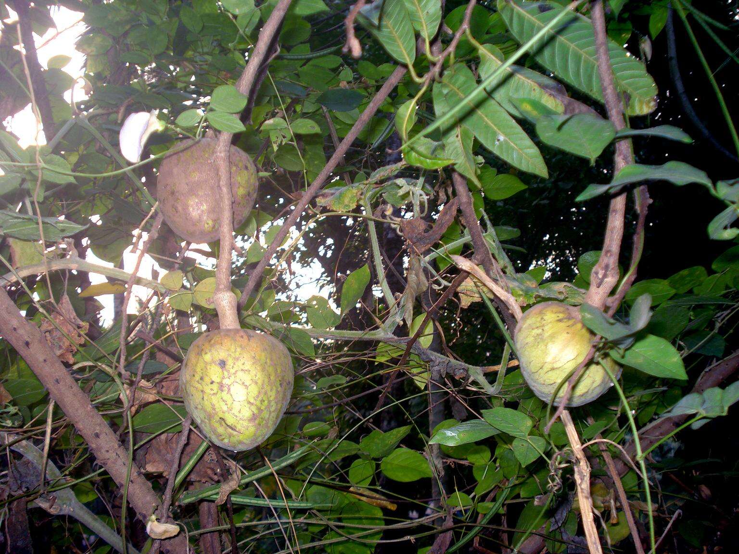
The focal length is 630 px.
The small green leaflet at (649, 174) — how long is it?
7.6 centimeters
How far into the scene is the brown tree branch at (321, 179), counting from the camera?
57.1 centimeters
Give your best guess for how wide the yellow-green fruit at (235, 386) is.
8.4 centimeters
